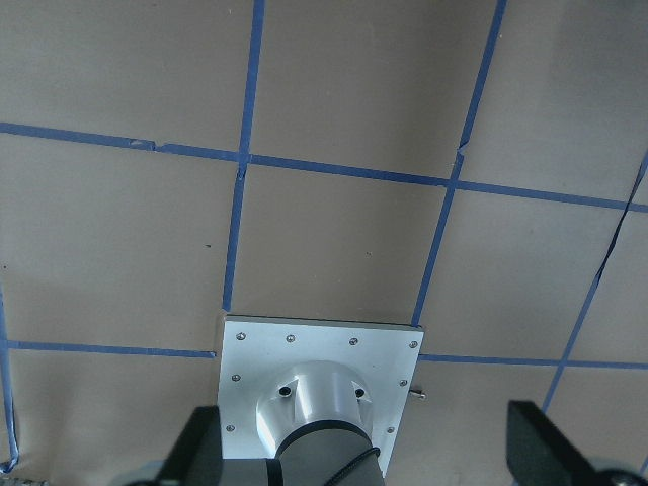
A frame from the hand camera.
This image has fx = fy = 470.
[request] i need the depth for the point at x=629, y=72
Use millimetres.
[reply] 517 millimetres.
[request] What is the distance between the camera and the point at x=49, y=244 (millimetres)?
[reply] 491 millimetres.
[request] What's the as-the-crow-flies distance from the point at x=326, y=122 to the point at x=629, y=72 (millimetres)?
[reply] 342 millimetres.
[request] Depth reading at the point at x=353, y=136 (millimetres)?
[reply] 498 millimetres.
[request] From the camera's point of view, which is nearer: the point at x=326, y=122 or the point at x=220, y=335?
[reply] The point at x=326, y=122.
[request] Q: distance between the point at x=353, y=136 and the point at x=49, y=244 (millimetres)?
[reply] 340 millimetres.
[request] Estimate the camera's range to the point at x=52, y=192. Use millimetres.
[reply] 472 millimetres.
[request] Checking: how far is the point at x=136, y=127 from my camera right now (millimetres)?
[reply] 461 millimetres.
